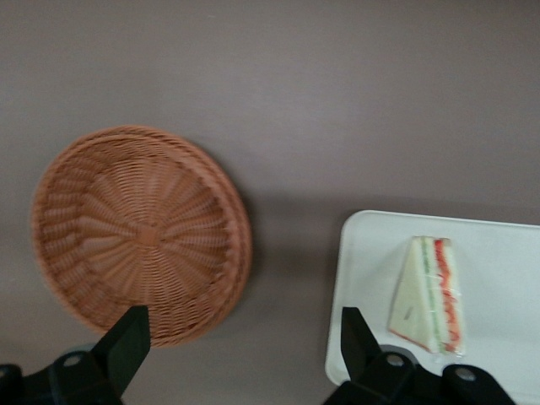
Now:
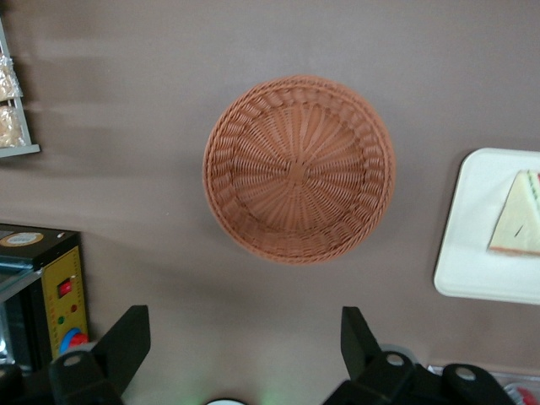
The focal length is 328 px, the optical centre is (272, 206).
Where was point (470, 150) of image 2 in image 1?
[350, 212]
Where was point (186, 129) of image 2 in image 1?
[29, 183]
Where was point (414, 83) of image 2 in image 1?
[280, 134]
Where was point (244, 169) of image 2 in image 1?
[92, 229]
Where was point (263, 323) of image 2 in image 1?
out of view
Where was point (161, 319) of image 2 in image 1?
out of view
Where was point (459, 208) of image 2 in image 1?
[347, 280]
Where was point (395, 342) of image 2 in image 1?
out of view
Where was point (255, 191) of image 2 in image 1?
[106, 255]
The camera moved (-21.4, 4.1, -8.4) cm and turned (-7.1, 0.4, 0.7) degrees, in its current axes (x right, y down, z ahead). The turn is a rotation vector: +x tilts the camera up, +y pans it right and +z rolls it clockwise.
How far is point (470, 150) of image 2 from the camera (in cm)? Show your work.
In image 1: (350, 212)
Lens distortion: small
Without the rotation = (350, 212) rotated by (7.1, -0.4, -0.7) degrees = (348, 170)
Disparity in x = 348 − 470 = -122 px
Pixels from centre = 348 − 272 = 76 px
Depth = (focal length × move right − pixels from centre × move ahead) / disparity = (328 × (-21.4) − 76 × (-8.4)) / (-122) = (-7019.2 − (-638.4)) / (-122) = -6380.8 / (-122) = 52.3 cm
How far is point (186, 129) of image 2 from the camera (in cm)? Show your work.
In image 1: (29, 183)
Lens distortion: small
Without the rotation = (29, 183) rotated by (7.1, -0.4, -0.7) degrees = (21, 144)
Disparity in x = 21 − 186 = -165 px
Pixels from centre = 21 − 272 = -251 px
Depth = (focal length × move right − pixels from centre × move ahead) / disparity = (328 × (-21.4) − (-251) × (-8.4)) / (-165) = (-7019.2 − 2108.4) / (-165) = -9127.6 / (-165) = 55.3 cm
